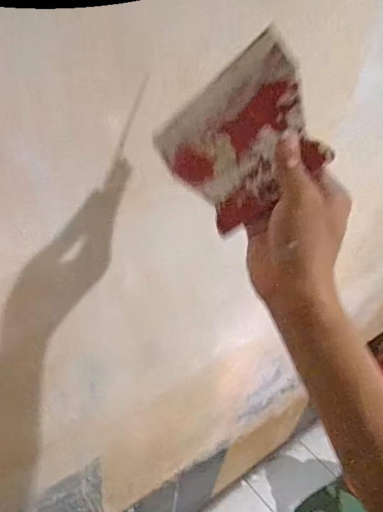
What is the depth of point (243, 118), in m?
0.326
